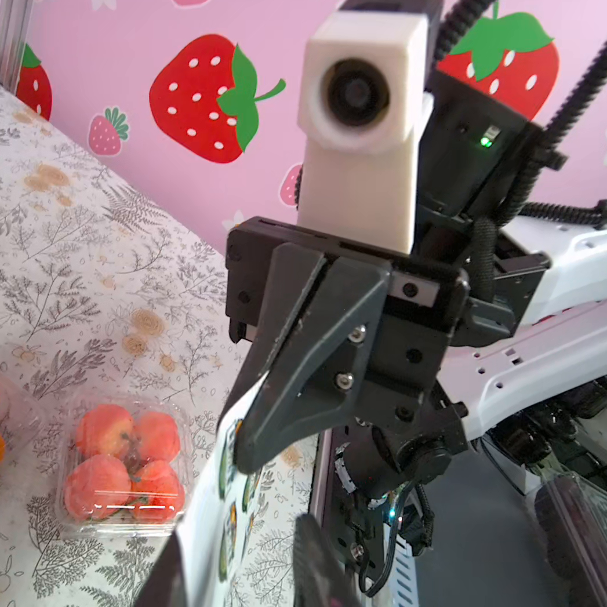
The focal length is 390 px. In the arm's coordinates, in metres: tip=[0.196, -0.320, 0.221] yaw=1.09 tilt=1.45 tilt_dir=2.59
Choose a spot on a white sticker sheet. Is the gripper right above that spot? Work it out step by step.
White sticker sheet: pixel (208, 518)
Going straight down, the gripper lands at: (236, 542)
Gap right in the picture ≈ -0.012 m
Gap up in the picture ≈ -0.002 m
Picture right, in the arm's axes = (cos(yaw), sin(yaw)) = (cos(1.09), sin(1.09)) = (0.462, 0.887)
Picture up, in the arm's axes = (-sin(yaw), cos(yaw)) = (-0.887, 0.462)
Move = gap right × picture right + gap up × picture up = -0.012 × (0.462, 0.887) + (-0.002) × (-0.887, 0.462) = (-0.004, -0.012) m
Goal = tip + move = (0.196, -0.320) + (-0.004, -0.012) = (0.192, -0.332) m
Length of the move = √((-0.004)² + (-0.012)²) = 0.013 m
Lined up (within 0.02 m)? 0.013 < 0.02, so yes
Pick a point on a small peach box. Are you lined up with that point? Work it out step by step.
Small peach box: pixel (124, 463)
Going straight down, the gripper lands at: (236, 542)
Gap right in the picture ≈ -0.006 m
Gap up in the picture ≈ 0.120 m
Picture right, in the arm's axes = (cos(yaw), sin(yaw)) = (cos(1.09), sin(1.09)) = (0.462, 0.887)
Picture up, in the arm's axes = (-sin(yaw), cos(yaw)) = (-0.887, 0.462)
Move = gap right × picture right + gap up × picture up = -0.006 × (0.462, 0.887) + 0.120 × (-0.887, 0.462) = (-0.109, 0.050) m
Goal = tip + move = (0.196, -0.320) + (-0.109, 0.050) = (0.087, -0.270) m
Length of the move = √((-0.109)² + 0.050²) = 0.120 m
Lined up (within 0.02 m)? 0.120 ≥ 0.02, so no
